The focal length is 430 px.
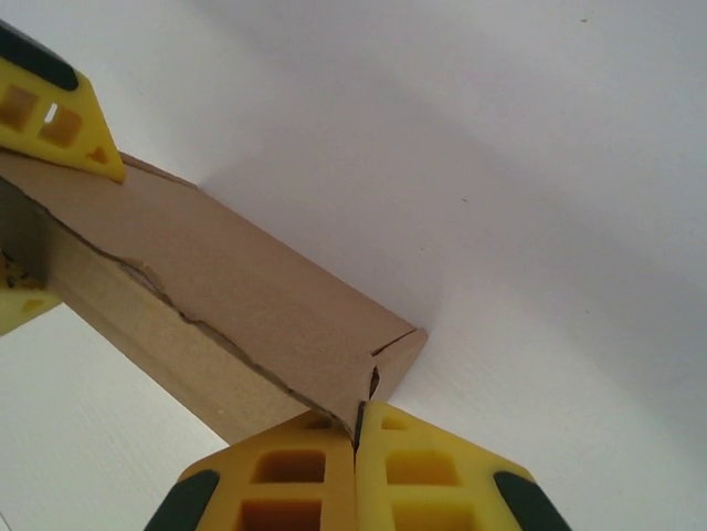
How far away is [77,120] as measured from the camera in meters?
0.124

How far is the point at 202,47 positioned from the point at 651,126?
24.5 centimetres

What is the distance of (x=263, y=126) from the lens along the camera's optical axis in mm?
241

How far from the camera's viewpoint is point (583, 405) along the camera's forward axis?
186mm

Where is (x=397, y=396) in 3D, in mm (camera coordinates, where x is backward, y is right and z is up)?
(-206, 20, -63)

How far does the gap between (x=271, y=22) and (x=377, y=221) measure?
0.136 metres

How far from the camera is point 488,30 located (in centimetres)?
21.7

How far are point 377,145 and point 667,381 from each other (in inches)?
6.66

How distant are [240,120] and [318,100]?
0.155 feet

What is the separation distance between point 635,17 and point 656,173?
7.6 cm

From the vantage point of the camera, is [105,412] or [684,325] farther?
[105,412]

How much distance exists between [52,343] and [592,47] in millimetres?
336

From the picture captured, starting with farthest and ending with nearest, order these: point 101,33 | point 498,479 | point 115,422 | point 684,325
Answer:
1. point 101,33
2. point 115,422
3. point 684,325
4. point 498,479

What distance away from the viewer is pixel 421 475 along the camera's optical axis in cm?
7.4

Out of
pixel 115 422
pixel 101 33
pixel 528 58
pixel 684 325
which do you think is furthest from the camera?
pixel 101 33

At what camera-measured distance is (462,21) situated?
0.723 ft

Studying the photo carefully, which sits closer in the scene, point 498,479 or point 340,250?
point 498,479

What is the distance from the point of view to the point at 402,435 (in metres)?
0.076

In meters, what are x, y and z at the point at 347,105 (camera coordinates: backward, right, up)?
(-0.230, -0.005, 0.085)

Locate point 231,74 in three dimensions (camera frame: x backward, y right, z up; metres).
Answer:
(-0.250, -0.073, 0.111)

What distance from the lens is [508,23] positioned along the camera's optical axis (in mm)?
214

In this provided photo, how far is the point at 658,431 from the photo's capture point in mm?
179

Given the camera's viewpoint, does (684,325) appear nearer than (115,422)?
Yes
